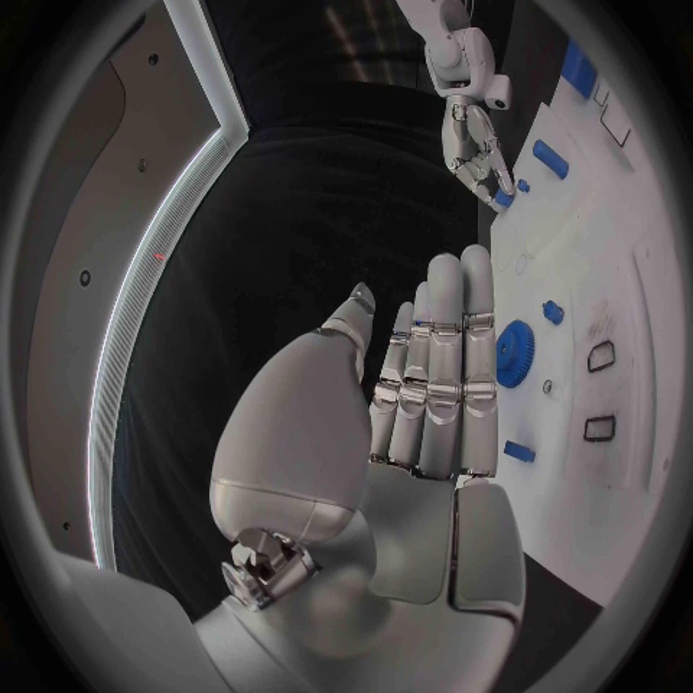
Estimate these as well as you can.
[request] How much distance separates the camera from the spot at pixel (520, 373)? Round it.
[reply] 6 in.
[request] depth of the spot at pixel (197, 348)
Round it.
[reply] 27 in.
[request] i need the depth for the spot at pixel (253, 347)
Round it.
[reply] 26 in.
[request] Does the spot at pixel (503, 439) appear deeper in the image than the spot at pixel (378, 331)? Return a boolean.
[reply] False
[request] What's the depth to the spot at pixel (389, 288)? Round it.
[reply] 26 in.
